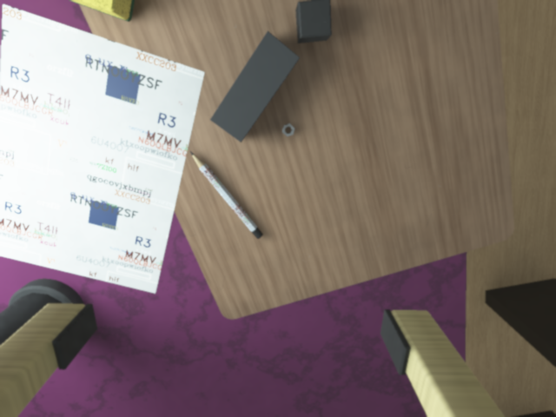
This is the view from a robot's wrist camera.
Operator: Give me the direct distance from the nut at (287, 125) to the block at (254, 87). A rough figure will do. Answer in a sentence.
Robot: The Euclidean distance from the nut at (287, 125) to the block at (254, 87) measures 0.06 m.
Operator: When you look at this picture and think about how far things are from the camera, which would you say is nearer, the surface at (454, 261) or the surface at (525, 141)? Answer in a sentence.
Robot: Between the surface at (525, 141) and the surface at (454, 261), the nearer to the camera turns out to be the surface at (454, 261).
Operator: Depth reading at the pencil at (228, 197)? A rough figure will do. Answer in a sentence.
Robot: The pencil at (228, 197) lies at roughly 0.38 m from the camera.
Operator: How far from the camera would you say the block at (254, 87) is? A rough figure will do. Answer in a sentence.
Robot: In camera coordinates, the block at (254, 87) has a depth of 0.31 m.
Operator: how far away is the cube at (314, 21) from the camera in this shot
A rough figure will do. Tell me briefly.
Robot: The depth of the cube at (314, 21) is 0.30 m.
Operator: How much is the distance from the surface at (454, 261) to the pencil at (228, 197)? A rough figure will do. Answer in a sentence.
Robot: distance from the surface at (454, 261) to the pencil at (228, 197) is roughly 0.32 m
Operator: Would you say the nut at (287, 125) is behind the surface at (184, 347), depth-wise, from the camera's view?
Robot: no
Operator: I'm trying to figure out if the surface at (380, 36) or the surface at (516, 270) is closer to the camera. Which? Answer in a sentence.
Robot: When the surface at (380, 36) and the surface at (516, 270) are compared by distance to the camera, the closer is the surface at (380, 36).
